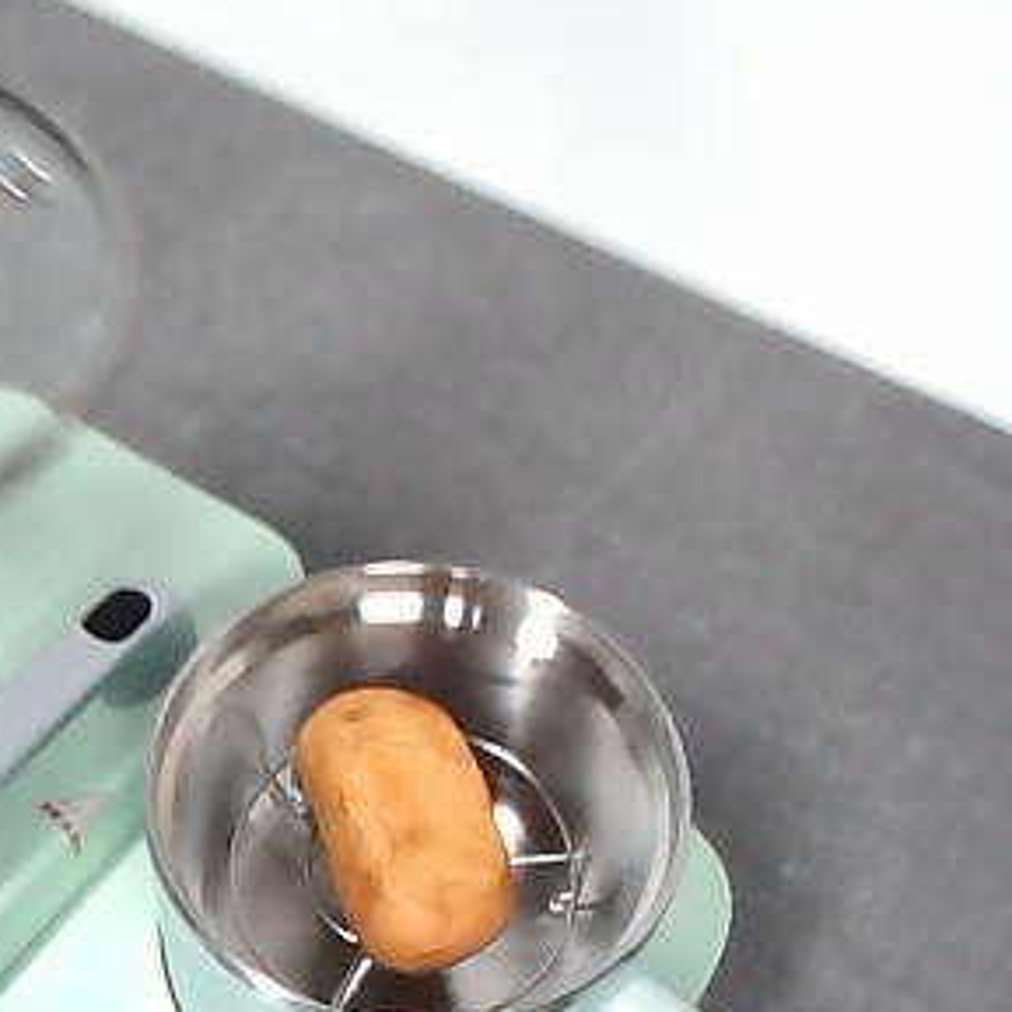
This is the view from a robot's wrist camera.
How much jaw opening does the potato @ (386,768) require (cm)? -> about 5.0 cm
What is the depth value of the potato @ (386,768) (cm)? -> about 45.3 cm
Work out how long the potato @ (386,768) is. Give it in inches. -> about 3.4 in
